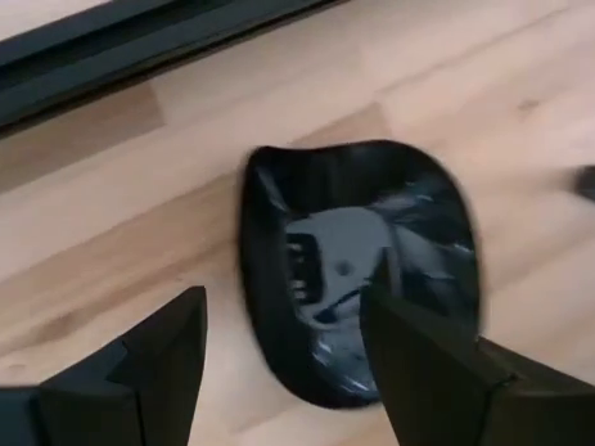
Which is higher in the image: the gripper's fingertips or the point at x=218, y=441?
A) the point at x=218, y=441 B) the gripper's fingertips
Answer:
B) the gripper's fingertips
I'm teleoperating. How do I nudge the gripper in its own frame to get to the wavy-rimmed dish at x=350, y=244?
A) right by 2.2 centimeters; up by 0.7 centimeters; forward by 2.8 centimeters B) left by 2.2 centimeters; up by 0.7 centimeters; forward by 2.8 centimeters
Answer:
A) right by 2.2 centimeters; up by 0.7 centimeters; forward by 2.8 centimeters
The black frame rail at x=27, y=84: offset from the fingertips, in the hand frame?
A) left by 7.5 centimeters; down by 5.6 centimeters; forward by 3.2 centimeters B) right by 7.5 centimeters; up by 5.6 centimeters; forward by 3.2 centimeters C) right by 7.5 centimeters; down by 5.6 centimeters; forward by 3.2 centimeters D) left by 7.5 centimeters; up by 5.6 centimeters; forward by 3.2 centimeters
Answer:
D) left by 7.5 centimeters; up by 5.6 centimeters; forward by 3.2 centimeters
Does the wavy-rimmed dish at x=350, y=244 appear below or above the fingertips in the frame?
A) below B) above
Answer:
B) above
